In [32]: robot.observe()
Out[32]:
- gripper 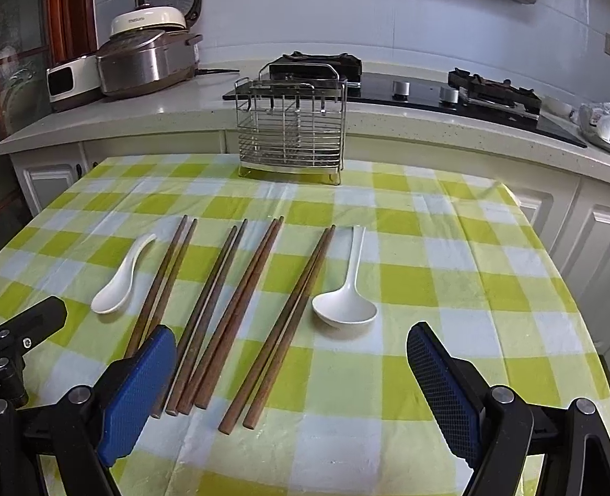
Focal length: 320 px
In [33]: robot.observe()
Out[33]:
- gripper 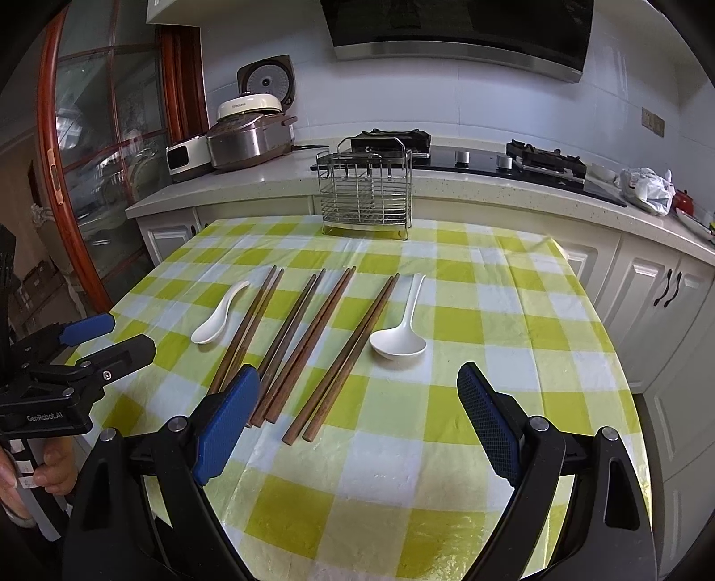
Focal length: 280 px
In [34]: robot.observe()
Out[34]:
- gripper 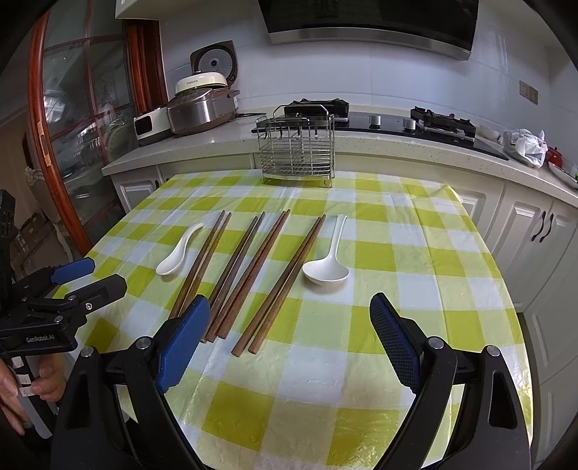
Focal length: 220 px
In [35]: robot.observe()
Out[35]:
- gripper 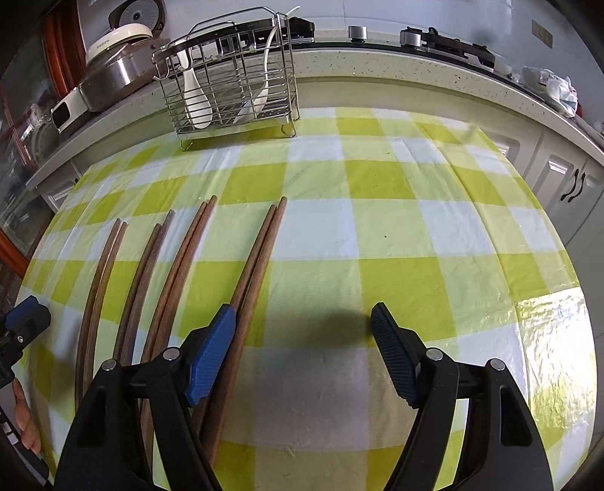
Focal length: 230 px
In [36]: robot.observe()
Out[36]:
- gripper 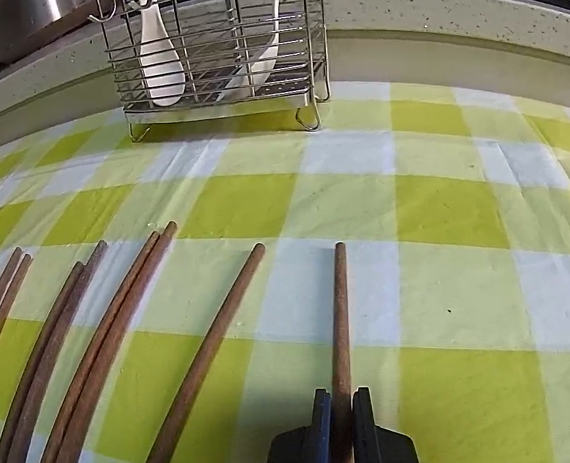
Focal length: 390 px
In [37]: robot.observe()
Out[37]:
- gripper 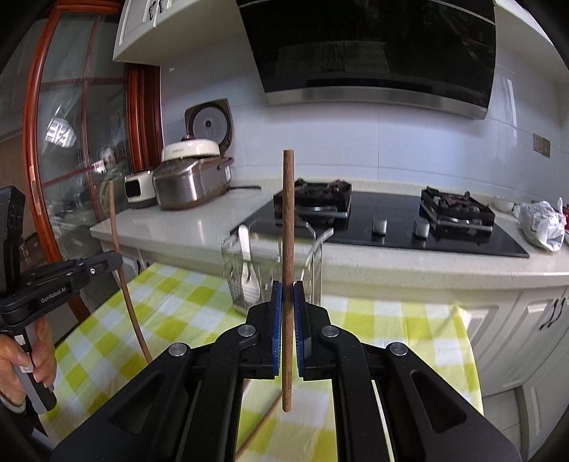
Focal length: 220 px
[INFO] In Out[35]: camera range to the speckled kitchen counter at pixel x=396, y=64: 22.0 cm
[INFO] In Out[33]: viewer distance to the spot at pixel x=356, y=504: 15.8 cm
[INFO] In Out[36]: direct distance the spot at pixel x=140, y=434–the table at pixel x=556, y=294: 18.5 cm
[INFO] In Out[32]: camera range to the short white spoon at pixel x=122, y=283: 29.2 cm
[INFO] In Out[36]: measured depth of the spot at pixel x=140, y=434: 12.5 cm
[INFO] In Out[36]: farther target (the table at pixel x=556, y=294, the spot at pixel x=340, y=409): the table at pixel x=556, y=294
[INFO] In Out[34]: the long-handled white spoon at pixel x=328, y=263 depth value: 28.0 cm
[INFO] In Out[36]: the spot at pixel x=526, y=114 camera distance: 27.6 cm
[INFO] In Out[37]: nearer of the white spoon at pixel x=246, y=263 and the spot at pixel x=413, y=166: the white spoon at pixel x=246, y=263
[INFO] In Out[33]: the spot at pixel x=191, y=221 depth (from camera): 70.4 cm
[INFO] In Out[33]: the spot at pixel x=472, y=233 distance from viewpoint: 48.4 cm
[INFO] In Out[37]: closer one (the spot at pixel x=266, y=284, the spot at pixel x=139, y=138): the spot at pixel x=266, y=284
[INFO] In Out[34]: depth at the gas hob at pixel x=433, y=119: 52.8 cm
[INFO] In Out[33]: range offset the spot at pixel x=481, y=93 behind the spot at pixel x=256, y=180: 16.7 cm
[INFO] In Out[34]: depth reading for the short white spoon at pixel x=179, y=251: 31.9 cm
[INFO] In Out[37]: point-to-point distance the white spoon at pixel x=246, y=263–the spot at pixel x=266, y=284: 4.3 cm
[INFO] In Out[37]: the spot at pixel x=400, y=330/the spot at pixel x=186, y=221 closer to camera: the spot at pixel x=400, y=330
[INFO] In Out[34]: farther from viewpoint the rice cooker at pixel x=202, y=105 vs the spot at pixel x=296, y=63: the spot at pixel x=296, y=63
